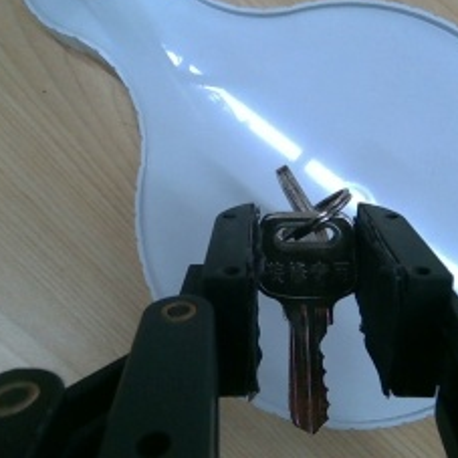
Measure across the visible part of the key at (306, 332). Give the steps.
Actual span ≈ 4.4 cm
Opposite edges: (306, 212), (306, 430)
Span in the image = 430 - 212 = 218 px
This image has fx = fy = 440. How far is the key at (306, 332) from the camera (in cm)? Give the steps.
Distance = focal length * actual span / span in the image = 440 * 4.4 / 218 = 8.9 cm
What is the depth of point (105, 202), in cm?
18.6
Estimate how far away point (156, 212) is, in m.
0.174
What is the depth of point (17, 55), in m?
0.190
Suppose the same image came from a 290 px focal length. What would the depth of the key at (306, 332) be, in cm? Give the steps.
Distance = focal length * actual span / span in the image = 290 * 4.4 / 218 = 5.9 cm
